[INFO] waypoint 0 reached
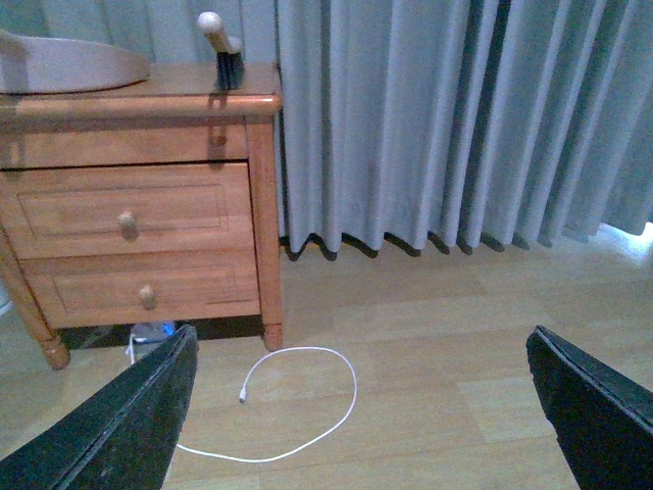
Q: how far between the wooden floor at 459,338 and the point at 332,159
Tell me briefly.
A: Somewhere around 49 centimeters.
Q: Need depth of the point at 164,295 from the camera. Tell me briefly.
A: Close to 71 centimeters.
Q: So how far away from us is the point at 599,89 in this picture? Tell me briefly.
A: 89 centimeters.
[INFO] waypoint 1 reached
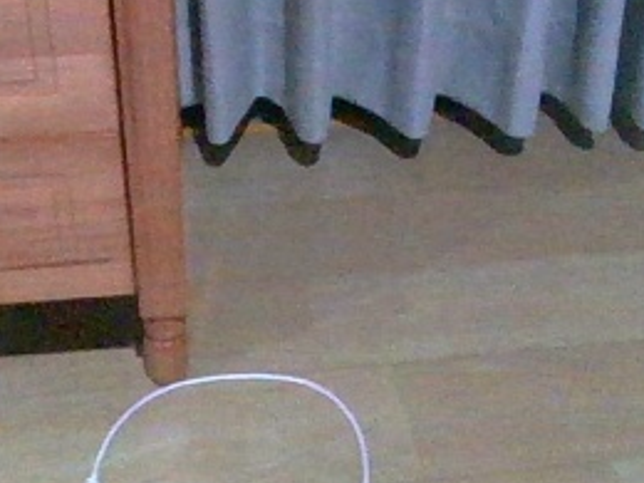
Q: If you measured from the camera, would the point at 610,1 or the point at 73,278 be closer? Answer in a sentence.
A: The point at 73,278 is closest.
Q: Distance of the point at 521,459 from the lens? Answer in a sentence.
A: The camera is 82 centimeters from the point at 521,459.
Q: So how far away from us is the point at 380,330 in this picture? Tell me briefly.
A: Maybe 94 centimeters.
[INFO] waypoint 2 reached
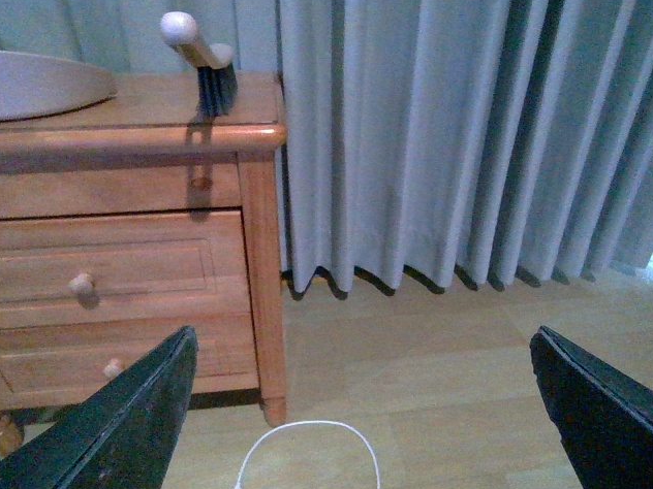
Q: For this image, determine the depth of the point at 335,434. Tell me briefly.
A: Somewhere near 68 centimeters.
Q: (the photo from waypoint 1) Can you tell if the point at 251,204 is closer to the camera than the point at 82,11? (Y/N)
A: N
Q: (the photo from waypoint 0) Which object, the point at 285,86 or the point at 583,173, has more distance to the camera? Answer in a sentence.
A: I'd go with the point at 583,173.
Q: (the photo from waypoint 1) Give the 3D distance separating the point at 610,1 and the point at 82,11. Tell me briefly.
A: Approximately 57 centimeters.
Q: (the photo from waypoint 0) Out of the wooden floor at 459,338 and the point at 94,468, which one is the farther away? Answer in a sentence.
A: The wooden floor at 459,338 is farther.
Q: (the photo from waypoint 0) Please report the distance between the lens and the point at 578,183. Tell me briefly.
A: About 102 centimeters.
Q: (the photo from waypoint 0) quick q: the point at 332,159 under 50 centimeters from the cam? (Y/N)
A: N
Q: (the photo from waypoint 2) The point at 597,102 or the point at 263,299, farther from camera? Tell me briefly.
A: Looks like the point at 597,102.
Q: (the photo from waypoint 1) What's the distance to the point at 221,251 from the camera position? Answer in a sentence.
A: That's 102 centimeters.
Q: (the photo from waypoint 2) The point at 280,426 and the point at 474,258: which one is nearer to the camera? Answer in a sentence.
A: The nearer one is the point at 280,426.
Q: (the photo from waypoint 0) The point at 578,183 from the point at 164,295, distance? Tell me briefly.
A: Roughly 101 centimeters.
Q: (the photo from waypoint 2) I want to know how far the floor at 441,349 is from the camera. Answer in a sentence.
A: It's 86 centimeters away.
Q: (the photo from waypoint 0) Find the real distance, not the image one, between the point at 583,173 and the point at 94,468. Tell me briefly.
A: Just about 119 centimeters.
